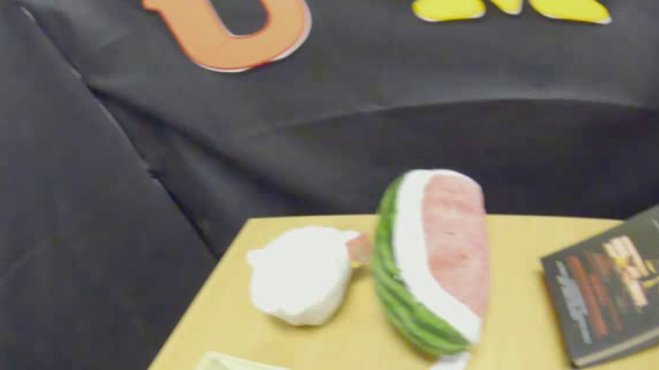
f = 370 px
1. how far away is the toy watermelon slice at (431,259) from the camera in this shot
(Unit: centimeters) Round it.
roughly 40 cm
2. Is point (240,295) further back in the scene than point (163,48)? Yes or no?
no
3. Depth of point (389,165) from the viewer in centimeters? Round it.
roughly 74 cm
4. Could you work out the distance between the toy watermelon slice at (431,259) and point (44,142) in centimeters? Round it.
roughly 90 cm
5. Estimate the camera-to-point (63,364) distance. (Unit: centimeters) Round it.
roughly 68 cm
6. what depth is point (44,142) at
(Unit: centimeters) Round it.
roughly 74 cm
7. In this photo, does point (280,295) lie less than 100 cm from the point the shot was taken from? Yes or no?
yes
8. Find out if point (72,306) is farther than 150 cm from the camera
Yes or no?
no
